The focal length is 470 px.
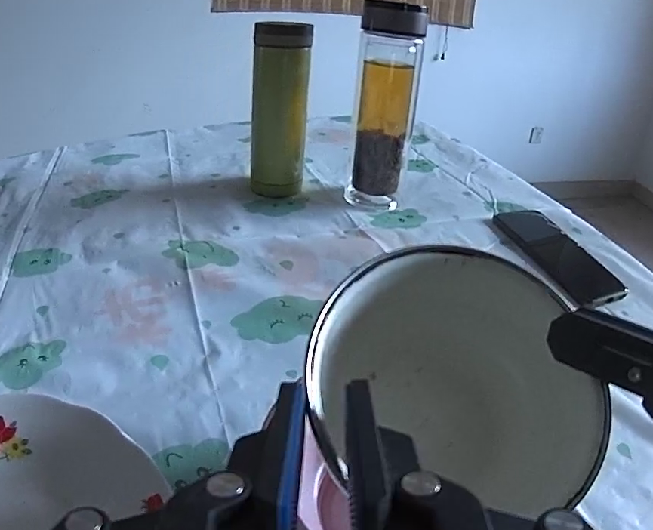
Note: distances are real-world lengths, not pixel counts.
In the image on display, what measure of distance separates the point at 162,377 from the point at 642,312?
422 millimetres

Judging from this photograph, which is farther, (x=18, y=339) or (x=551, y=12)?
(x=551, y=12)

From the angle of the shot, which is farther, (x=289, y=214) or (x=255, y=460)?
(x=289, y=214)

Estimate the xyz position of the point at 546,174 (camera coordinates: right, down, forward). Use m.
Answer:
(1.321, -0.555, 2.523)

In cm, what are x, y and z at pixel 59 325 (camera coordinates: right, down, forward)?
(-19.7, 4.3, 29.8)

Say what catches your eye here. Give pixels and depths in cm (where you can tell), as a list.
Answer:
- green flask (280, 106): 44.5 cm
- white enamel bowl (460, 389): 17.0 cm
- pink bowl (329, 517)
- glass tea bottle (386, 102)

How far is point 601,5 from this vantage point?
1.994 metres

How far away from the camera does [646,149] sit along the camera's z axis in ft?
8.814

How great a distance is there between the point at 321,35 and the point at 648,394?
1.872 m

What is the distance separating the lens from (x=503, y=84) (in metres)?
2.097

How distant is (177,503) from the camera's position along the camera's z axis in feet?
0.228

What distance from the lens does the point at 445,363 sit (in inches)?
6.82

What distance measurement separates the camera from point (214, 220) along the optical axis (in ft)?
1.439

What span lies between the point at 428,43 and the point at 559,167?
124.1cm

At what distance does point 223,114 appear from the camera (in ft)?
5.674

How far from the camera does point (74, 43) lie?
1351mm

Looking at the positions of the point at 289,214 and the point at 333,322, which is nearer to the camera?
the point at 333,322

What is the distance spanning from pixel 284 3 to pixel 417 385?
180.1 centimetres
